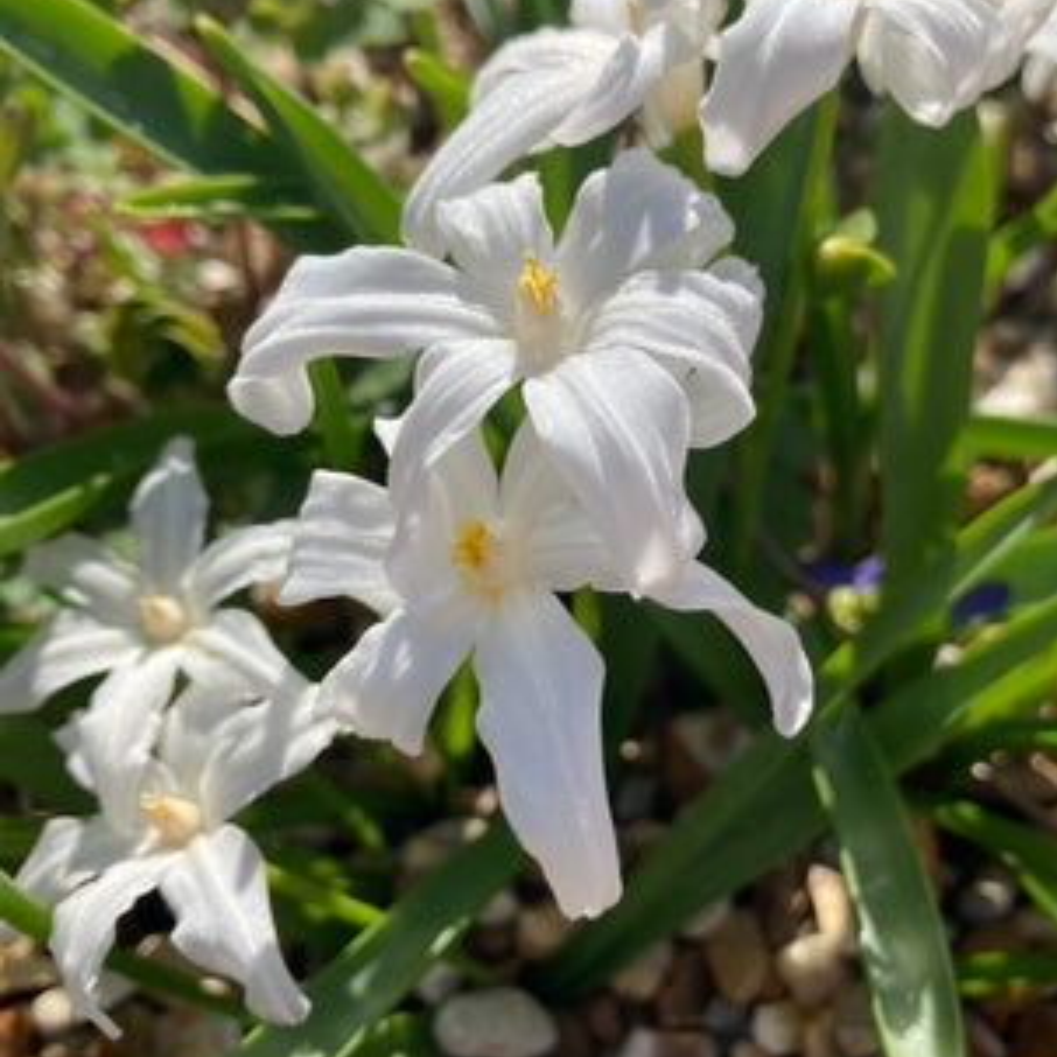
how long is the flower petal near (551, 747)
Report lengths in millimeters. It measures roughly 24 mm.
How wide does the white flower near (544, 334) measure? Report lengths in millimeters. Approximately 35 mm.
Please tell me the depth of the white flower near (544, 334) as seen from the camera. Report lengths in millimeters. Approximately 196 mm.
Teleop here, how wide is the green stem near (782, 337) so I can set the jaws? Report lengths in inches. 0.1 in
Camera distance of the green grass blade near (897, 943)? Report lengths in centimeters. About 22.4 cm.
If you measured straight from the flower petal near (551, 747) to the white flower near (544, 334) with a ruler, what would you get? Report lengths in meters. It comes to 0.031 m.
